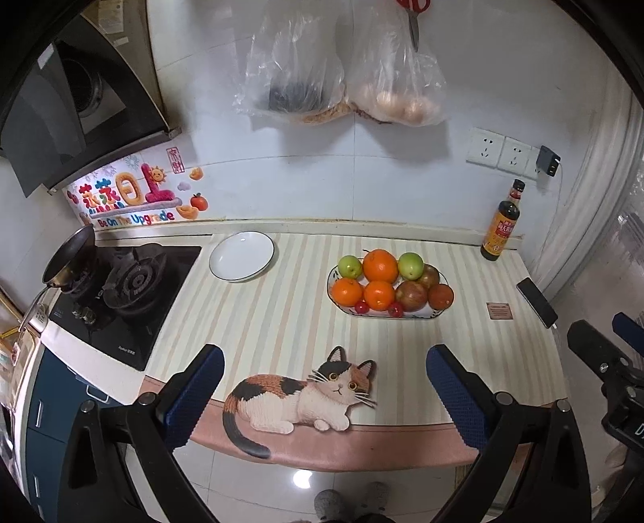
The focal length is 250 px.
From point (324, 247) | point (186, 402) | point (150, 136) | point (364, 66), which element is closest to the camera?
point (186, 402)

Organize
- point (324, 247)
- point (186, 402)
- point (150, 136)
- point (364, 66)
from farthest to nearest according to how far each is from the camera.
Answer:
point (324, 247) > point (150, 136) > point (364, 66) > point (186, 402)

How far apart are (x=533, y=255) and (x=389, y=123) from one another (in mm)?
591

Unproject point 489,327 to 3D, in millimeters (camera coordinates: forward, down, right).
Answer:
(456, 122, 371)

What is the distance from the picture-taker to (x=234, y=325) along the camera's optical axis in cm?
49.6

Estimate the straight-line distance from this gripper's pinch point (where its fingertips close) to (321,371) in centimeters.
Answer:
32.9

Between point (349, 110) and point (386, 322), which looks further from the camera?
point (386, 322)

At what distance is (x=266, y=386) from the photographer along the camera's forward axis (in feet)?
1.342

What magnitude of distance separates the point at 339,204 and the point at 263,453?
0.571m

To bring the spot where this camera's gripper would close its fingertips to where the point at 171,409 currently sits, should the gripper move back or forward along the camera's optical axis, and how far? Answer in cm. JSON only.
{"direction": "back", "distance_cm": 6.8}

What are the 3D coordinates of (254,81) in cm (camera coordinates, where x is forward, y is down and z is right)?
(28.1, -29.1, -10.5)

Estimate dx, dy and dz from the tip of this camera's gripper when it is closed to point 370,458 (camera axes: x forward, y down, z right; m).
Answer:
(0.185, 0.268, 0.077)

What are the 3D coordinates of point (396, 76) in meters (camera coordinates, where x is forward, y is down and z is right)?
(0.278, -0.302, 0.111)

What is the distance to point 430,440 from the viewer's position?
0.323 metres

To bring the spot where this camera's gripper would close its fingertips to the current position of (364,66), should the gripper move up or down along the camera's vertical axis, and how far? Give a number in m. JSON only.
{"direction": "up", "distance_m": 0.365}

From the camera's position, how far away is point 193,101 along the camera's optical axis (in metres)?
0.398

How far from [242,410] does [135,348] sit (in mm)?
322

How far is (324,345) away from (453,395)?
15.60 inches

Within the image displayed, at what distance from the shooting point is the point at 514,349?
41.0 cm

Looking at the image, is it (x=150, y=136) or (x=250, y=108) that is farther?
(x=150, y=136)

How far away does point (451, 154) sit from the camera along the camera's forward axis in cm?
45.4

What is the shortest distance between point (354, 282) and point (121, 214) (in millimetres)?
875

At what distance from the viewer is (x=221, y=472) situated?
31.95 inches

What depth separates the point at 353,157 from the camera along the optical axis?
501 millimetres

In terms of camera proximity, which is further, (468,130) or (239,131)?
(239,131)

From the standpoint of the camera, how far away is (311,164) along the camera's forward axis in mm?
526

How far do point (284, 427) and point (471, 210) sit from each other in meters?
0.658
